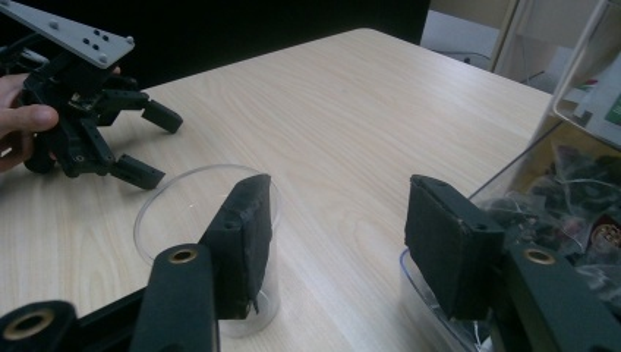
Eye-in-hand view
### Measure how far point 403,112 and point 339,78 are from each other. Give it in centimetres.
11.9 cm.

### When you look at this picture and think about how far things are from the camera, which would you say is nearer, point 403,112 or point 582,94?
Point 582,94.

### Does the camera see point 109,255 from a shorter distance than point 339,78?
Yes.

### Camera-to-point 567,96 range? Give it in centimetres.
17.5 cm.

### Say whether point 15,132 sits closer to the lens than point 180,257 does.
No.

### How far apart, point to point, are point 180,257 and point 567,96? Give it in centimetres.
21.1 cm.

